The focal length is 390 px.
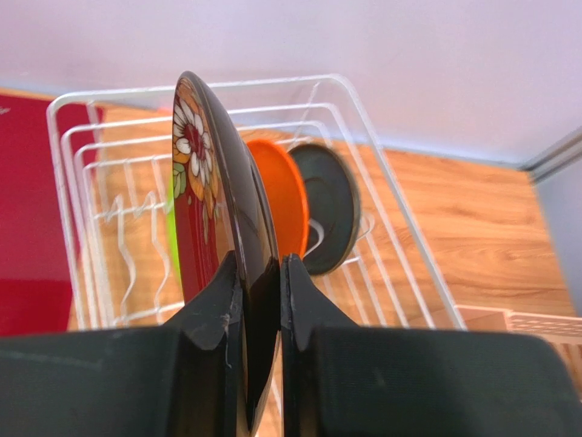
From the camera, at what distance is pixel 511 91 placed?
1.733 feet

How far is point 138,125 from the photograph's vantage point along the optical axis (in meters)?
0.47

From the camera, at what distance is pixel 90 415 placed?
0.03 meters

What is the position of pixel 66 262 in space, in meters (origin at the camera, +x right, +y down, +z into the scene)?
(-0.228, 0.045, 0.381)

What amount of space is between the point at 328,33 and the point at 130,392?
45.3 centimetres

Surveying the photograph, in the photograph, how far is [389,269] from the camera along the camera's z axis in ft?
1.63

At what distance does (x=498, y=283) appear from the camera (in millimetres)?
539

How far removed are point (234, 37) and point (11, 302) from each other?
0.35 meters

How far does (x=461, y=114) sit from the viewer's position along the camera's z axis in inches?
21.87

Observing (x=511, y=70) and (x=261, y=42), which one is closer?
(x=261, y=42)

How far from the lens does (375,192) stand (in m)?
0.54

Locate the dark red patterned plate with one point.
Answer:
[202,172]

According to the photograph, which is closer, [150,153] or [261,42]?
[261,42]

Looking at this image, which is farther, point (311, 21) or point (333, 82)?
point (333, 82)

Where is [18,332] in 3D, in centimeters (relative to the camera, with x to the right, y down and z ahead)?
(-25.2, 10.6, 34.3)

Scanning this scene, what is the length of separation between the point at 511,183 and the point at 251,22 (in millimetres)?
469

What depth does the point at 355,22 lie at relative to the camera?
0.42 metres

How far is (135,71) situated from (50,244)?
21.8 centimetres
